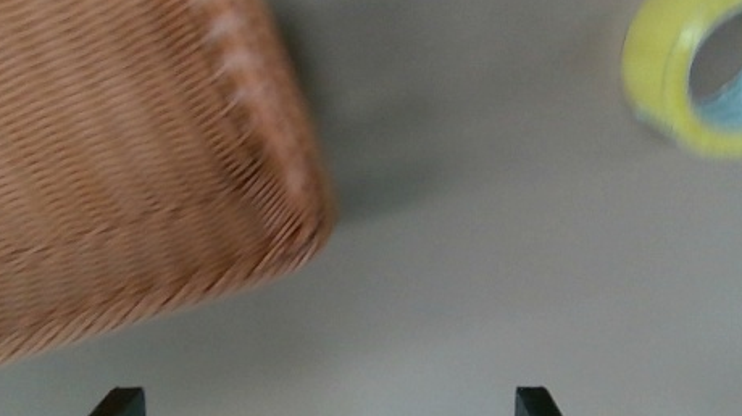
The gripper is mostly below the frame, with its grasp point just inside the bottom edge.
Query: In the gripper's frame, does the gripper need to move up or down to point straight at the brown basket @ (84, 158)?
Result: up
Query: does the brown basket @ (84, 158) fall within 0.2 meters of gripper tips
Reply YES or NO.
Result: NO.
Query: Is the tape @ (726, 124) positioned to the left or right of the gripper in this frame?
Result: right
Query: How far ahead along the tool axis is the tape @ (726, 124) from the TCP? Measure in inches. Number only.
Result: 9.2
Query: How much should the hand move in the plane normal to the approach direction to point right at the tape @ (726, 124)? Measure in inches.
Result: right 9.2, then up 2.7
